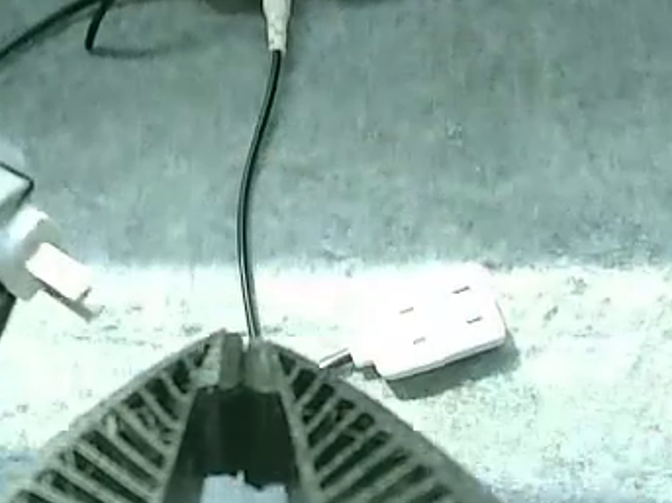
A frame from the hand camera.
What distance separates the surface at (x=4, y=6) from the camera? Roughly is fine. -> 0.42 meters
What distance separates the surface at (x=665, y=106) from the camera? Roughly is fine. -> 0.36 meters
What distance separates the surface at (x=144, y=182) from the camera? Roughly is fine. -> 0.38 meters
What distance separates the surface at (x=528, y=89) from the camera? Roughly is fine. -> 0.37 meters
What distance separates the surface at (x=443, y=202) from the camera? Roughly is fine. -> 0.36 meters
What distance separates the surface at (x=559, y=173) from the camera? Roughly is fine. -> 0.35 meters
